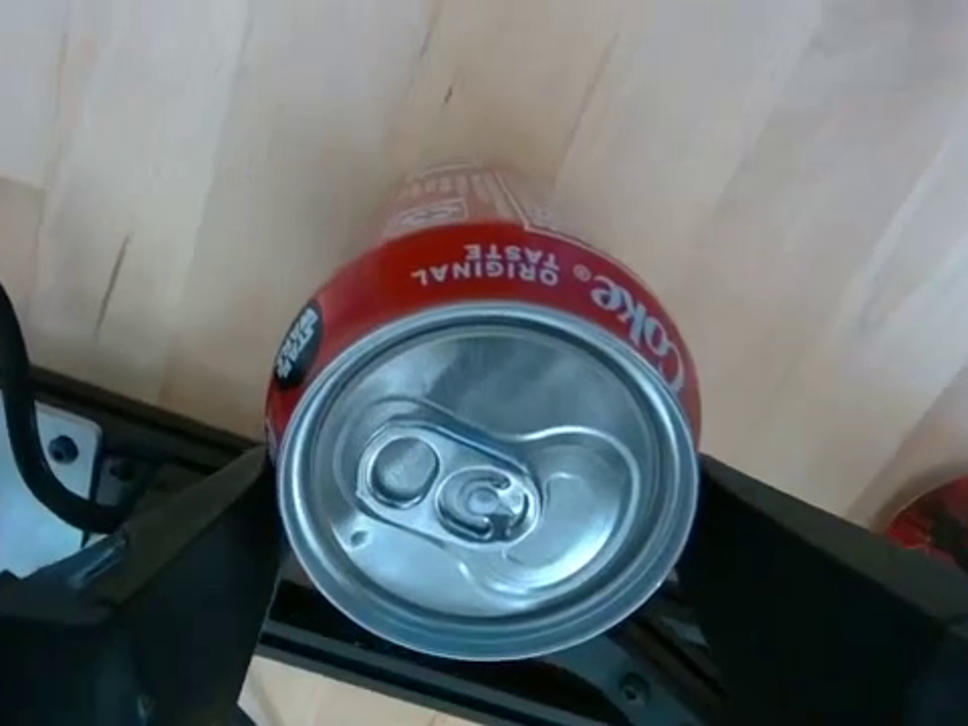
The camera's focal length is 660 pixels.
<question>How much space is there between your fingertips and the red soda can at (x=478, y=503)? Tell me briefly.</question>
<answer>Something like 2.3 centimeters.</answer>
